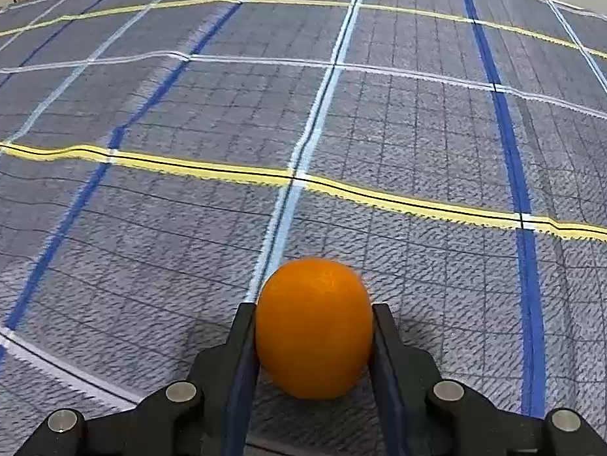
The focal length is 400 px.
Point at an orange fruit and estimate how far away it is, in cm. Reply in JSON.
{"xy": [312, 306], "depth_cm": 9.8}
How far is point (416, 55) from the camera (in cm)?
24.9
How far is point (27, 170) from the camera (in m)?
0.196
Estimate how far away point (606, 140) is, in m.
0.192
